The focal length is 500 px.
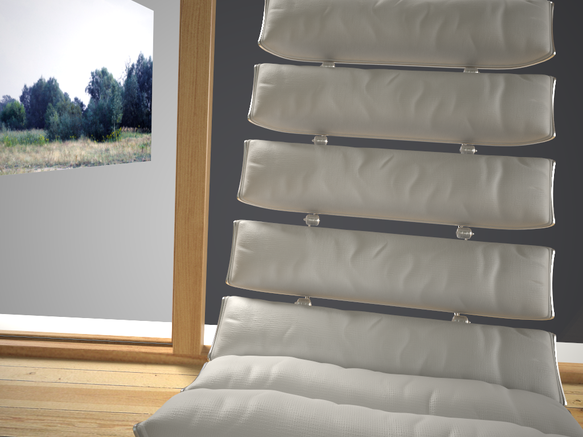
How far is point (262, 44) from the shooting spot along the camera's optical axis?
3.35 ft

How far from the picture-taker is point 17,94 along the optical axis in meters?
18.2

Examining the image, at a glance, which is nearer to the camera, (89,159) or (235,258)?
(235,258)

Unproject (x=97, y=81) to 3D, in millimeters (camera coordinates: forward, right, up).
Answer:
(22645, -8724, 5465)

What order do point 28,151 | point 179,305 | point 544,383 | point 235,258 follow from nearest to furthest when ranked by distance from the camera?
point 544,383 < point 235,258 < point 179,305 < point 28,151

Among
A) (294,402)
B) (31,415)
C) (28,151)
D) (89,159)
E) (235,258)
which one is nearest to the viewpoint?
(294,402)

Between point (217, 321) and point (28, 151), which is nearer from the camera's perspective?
point (217, 321)

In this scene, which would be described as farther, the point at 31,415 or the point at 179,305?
the point at 179,305

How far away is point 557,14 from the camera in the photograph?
135 centimetres

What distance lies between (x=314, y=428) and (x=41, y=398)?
3.16ft

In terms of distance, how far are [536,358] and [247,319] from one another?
46 cm

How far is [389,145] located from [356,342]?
723 mm

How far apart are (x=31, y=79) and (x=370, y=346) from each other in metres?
21.1

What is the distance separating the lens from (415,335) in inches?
31.8

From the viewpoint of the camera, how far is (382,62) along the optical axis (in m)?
1.02

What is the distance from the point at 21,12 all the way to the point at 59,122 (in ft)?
14.2

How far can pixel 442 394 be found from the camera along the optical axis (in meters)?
0.70

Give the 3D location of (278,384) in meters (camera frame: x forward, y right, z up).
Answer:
(0.72, -0.02, -0.26)

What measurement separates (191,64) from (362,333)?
0.87 meters

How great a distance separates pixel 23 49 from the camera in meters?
18.3

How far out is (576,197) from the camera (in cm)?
143

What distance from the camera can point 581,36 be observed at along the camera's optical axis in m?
1.36

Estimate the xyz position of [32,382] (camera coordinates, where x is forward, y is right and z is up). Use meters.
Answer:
(1.31, -0.68, -0.47)
